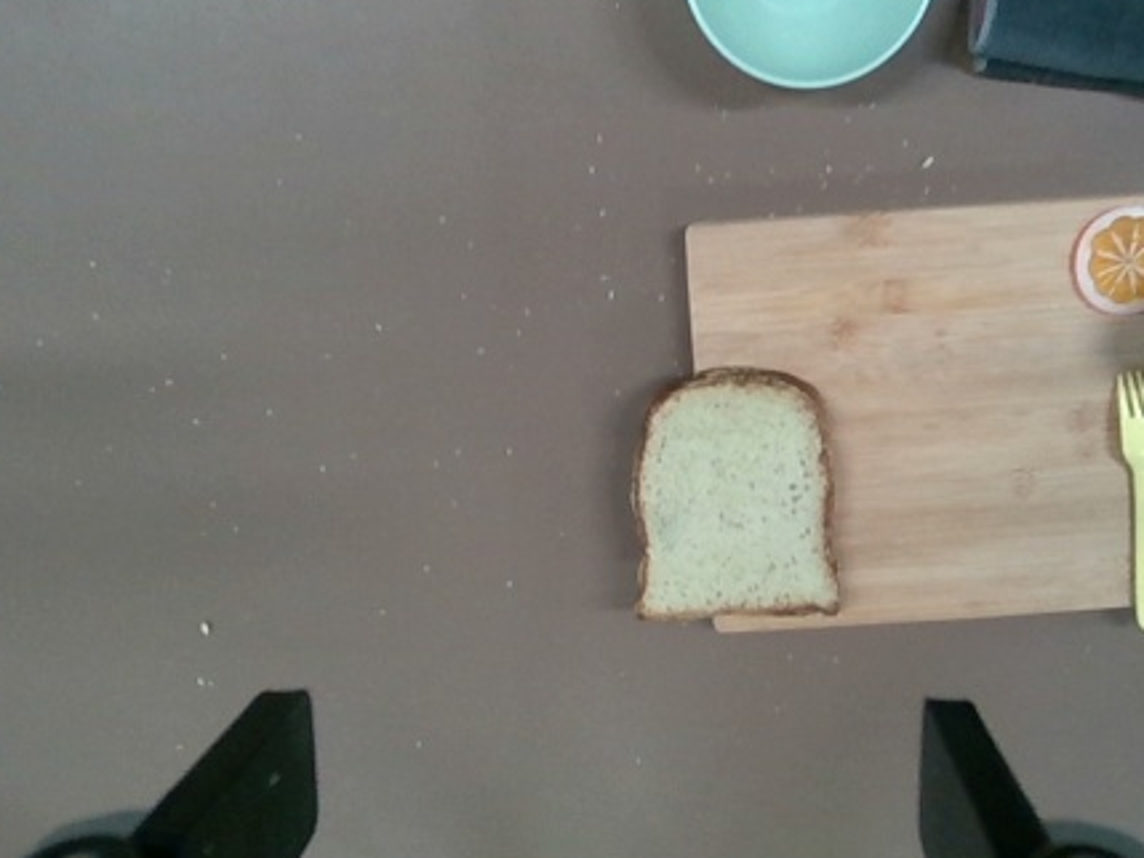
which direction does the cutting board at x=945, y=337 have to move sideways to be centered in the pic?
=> Left
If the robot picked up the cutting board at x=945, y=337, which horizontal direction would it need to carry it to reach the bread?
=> Left
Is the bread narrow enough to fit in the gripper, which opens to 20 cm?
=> Yes
